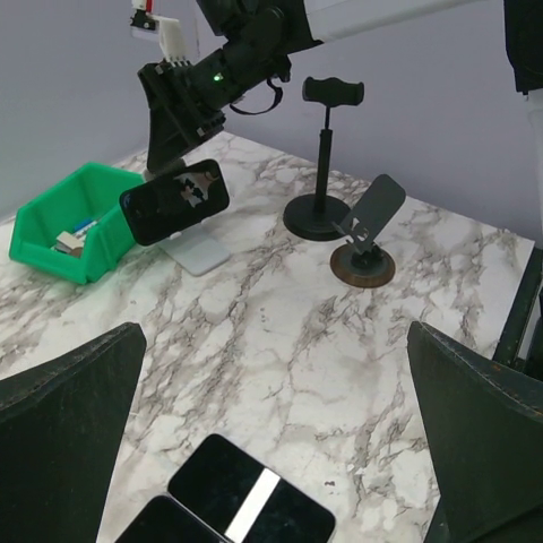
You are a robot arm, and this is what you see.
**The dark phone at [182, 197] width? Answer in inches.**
3.1

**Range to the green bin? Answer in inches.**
26.4

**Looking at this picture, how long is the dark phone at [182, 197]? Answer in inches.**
5.7

